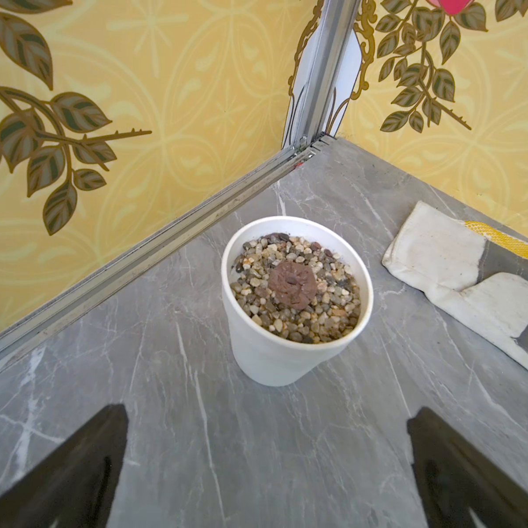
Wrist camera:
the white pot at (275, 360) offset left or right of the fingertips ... 0.8 centimeters right
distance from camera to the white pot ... 16.4 centimeters
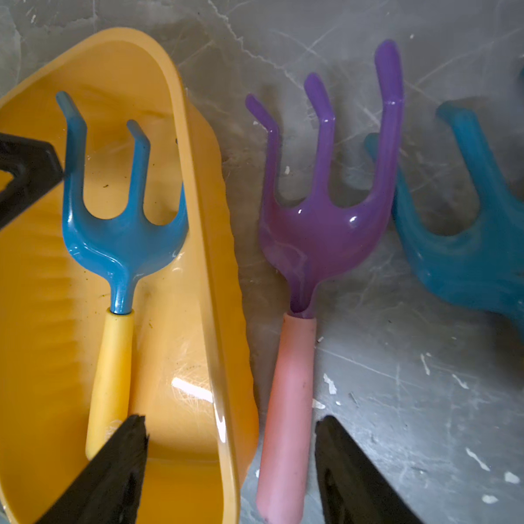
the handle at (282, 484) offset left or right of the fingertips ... 2.8 centimeters right
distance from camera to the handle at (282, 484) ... 14.8 centimeters
